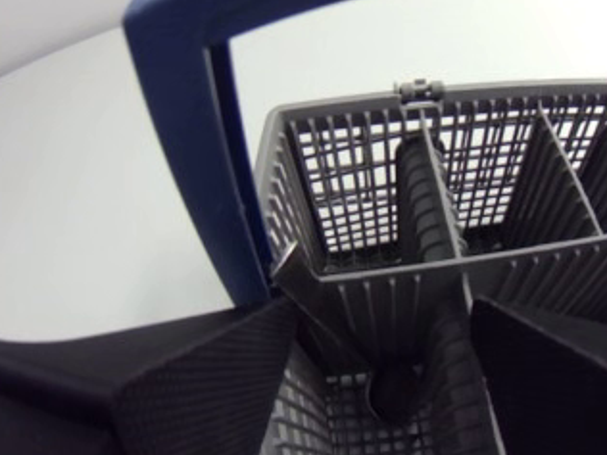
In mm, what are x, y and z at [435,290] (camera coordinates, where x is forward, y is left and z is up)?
(124, -39, -19)

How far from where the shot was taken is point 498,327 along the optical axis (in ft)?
0.271

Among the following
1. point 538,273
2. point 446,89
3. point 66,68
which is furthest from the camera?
point 66,68

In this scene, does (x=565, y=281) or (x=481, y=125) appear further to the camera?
(x=481, y=125)

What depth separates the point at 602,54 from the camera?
0.320m

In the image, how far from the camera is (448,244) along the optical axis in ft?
0.420

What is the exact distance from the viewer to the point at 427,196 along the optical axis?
14.5 cm

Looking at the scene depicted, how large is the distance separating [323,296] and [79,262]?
24.1 centimetres

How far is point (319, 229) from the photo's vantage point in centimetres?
21.1

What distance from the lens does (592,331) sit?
0.192ft

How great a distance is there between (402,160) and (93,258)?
236 millimetres

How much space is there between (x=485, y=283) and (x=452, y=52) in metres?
0.292

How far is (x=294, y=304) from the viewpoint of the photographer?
11.4cm

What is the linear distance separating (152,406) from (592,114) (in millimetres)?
189

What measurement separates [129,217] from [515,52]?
0.353 meters

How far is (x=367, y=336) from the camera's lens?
152 millimetres

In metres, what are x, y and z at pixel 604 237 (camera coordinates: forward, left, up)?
(0.106, -0.088, -0.004)

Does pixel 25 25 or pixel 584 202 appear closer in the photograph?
pixel 584 202

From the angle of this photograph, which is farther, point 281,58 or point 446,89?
point 281,58

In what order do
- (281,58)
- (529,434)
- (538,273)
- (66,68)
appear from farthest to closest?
(66,68) → (281,58) → (538,273) → (529,434)

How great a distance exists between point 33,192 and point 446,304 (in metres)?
0.369

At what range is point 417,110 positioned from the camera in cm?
15.5

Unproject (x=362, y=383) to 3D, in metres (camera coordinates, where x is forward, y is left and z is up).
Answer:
(0.206, -0.027, -0.078)
